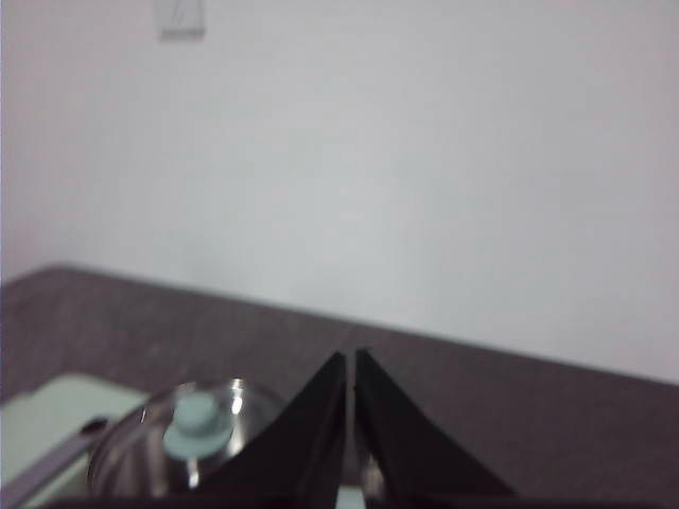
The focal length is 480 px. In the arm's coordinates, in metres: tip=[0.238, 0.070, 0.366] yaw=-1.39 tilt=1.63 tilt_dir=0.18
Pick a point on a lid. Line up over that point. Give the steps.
Lid: pixel (190, 440)
Where the gripper would land: below the picture
Offset right in the picture ≈ -0.114 m
Offset up in the picture ≈ 0.178 m
Picture right, in the arm's axes = (cos(yaw), sin(yaw)) = (cos(-1.39), sin(-1.39)) = (0.180, -0.984)
Picture up, in the arm's axes = (-sin(yaw), cos(yaw)) = (0.984, 0.180)
Move = offset right × picture right + offset up × picture up = -0.114 × (0.180, -0.984) + 0.178 × (0.984, 0.180) = (0.155, 0.144) m
Target = tip + move = (0.238, 0.070) + (0.155, 0.144) = (0.393, 0.214) m
Length of the move = √(0.155² + 0.144²) = 0.212 m
Already lined up (within 0.02 m)? 0.212 ≥ 0.02, so no
